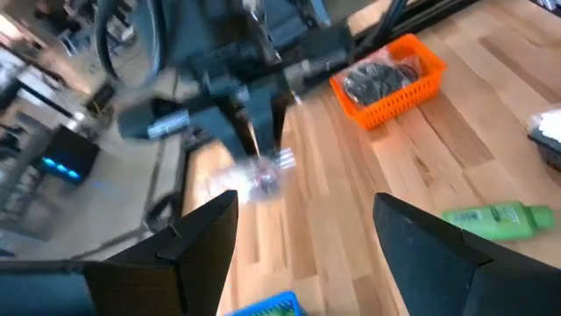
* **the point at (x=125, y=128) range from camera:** 22.6 cm
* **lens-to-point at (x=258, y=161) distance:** 21.9 cm
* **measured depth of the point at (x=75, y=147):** 317.4 cm
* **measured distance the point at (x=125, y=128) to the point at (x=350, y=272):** 31.3 cm
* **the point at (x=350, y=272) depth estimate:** 37.4 cm
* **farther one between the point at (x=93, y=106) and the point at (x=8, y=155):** The point at (x=93, y=106)
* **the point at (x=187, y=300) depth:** 6.2 cm
